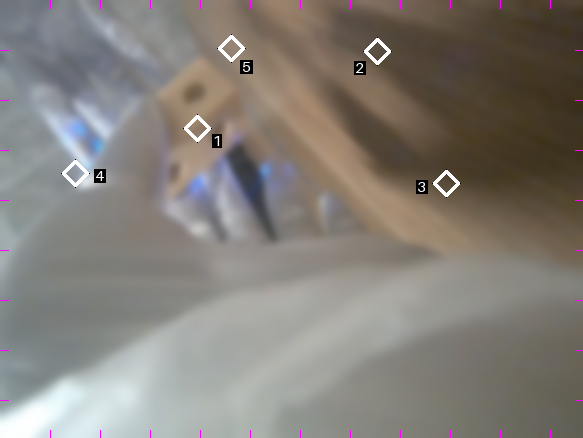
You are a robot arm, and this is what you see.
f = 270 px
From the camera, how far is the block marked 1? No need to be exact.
12 cm, roughly.
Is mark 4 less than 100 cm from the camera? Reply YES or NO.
YES
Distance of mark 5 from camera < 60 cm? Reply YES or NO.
YES
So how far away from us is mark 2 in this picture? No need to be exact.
16 cm.
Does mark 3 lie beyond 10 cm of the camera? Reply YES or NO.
YES
